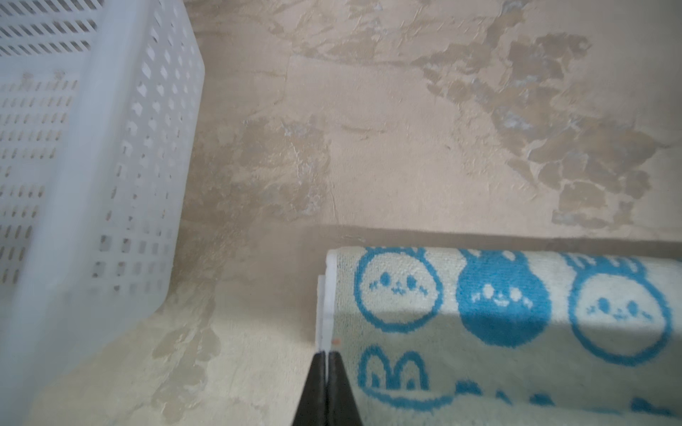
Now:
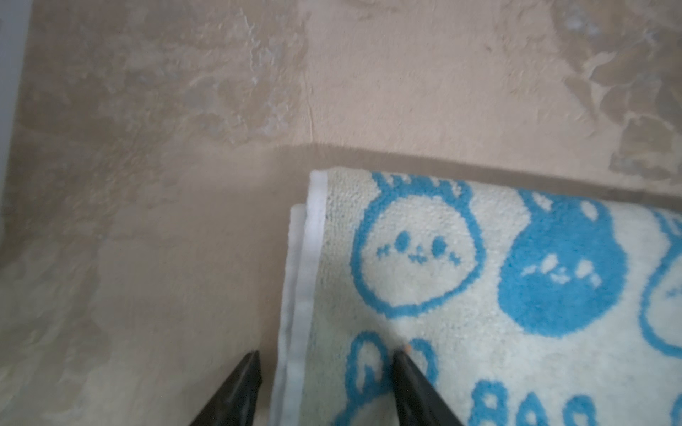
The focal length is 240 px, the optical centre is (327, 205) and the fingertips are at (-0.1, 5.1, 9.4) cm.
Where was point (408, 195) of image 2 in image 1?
[384, 252]
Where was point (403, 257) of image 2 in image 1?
[388, 289]
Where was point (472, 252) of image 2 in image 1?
[434, 285]
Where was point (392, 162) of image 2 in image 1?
[386, 226]
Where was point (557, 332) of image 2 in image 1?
[510, 343]
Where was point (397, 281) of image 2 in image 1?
[385, 305]
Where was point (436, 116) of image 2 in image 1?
[414, 195]
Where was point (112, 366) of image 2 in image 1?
[221, 357]
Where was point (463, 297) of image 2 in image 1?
[436, 319]
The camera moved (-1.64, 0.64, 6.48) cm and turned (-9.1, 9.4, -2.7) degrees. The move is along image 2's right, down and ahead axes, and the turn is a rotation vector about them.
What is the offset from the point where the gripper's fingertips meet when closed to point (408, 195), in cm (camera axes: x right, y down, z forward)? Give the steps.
In image 1: (384, 252)
Lens distortion: small
With the camera's turn undone = (384, 252) rotated by (9.1, -9.4, 2.7) degrees = (342, 214)
Shift in x = 342 - 408 = -66 px
Pixels from centre = 342 - 327 = 15 px
Depth = (focal length * move right - pixels from centre * move ahead) / shift = (240 * (-1.64) - 15 * 6.48) / (-66) = (-393.6 - 97.2) / (-66) = -490.8 / (-66) = 7.4 cm
Right of the camera = (x - centre x) * depth / focal length = (408 - 327) * 7.4 / 240 = 2.5 cm
Down from the camera = (y - centre y) * depth / focal length = (195 - 205) * 7.4 / 240 = -0.3 cm
From the fingertips = (right, down, depth) - fingertips = (2.5, -0.3, 7.4) - (-0.1, 5.1, 9.4) = (2.6, -5.4, -2.0) cm
If I closed now, would that point be between the fingertips? no
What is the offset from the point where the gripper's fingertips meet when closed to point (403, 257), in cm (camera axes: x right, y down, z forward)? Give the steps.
In image 1: (388, 289)
Lens distortion: small
With the camera's turn undone = (388, 289) rotated by (9.1, -9.4, 2.7) degrees = (343, 248)
Shift in x = 343 - 403 = -60 px
Pixels from centre = 343 - 327 = 16 px
Depth = (focal length * move right - pixels from centre * move ahead) / shift = (240 * (-1.64) - 16 * 6.48) / (-60) = (-393.6 - 103.68) / (-60) = -497.28 / (-60) = 8.3 cm
Right of the camera = (x - centre x) * depth / focal length = (403 - 327) * 8.3 / 240 = 2.6 cm
Down from the camera = (y - centre y) * depth / focal length = (257 - 205) * 8.3 / 240 = 1.8 cm
From the fingertips = (right, down, depth) - fingertips = (2.6, 1.8, 8.3) - (-0.1, 5.1, 9.4) = (2.7, -3.3, -1.1) cm
If I closed now, would that point be between the fingertips? no
